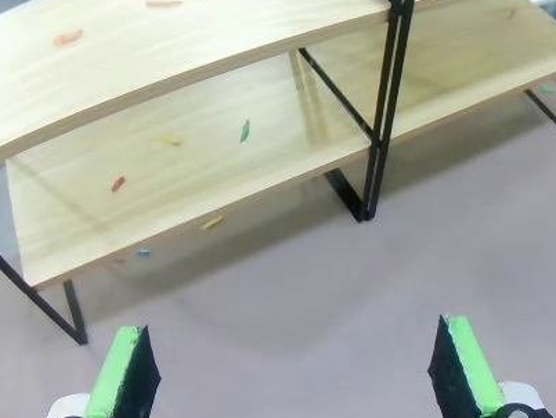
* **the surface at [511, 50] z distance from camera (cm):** 62.6
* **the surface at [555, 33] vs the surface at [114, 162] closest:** surface at [114, 162]
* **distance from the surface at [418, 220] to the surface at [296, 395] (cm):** 28.8
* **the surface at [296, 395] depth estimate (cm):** 55.7
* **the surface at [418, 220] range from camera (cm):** 67.3
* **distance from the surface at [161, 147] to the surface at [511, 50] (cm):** 48.8
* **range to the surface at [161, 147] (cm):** 55.8
